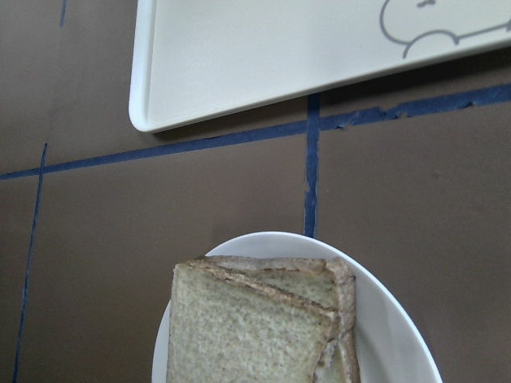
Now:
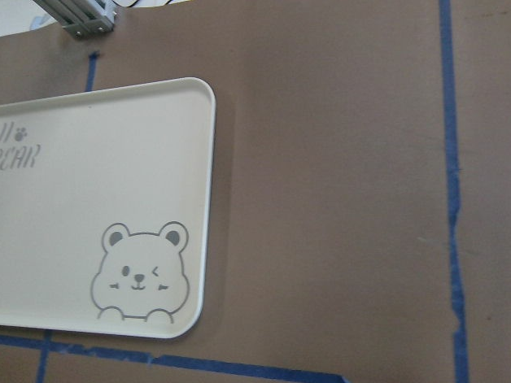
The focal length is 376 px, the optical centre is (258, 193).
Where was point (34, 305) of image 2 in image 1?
[286, 78]
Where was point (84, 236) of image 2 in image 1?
out of view
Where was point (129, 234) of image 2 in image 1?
out of view
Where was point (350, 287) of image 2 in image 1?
out of view
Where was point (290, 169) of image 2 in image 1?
out of view
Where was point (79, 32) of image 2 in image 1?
out of view
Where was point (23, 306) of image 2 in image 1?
[268, 85]
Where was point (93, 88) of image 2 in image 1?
out of view
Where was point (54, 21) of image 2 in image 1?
out of view
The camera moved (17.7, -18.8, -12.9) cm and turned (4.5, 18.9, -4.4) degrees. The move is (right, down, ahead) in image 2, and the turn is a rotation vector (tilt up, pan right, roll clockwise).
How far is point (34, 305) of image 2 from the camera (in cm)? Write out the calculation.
Same point in image 1: (286, 78)
Lens distortion: small
Corrected for the turn = (286, 78) rotated by (-4.5, -18.9, 4.4) degrees = (168, 105)
Shift in y = 105 − 305 = -200 px
Pixels from centre = 105 − 193 = -88 px
Depth = (focal length × move down − pixels from centre × move ahead) ÷ shift = (376 × (-18.8) − (-88) × (-12.9)) ÷ (-200) = (-7068.8 − 1135.2) ÷ (-200) = -8204 ÷ (-200) = 41.0 cm
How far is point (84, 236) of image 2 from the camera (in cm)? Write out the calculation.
Same point in image 1: out of view, so can't triangulate
Depth ≈ 41.5 cm
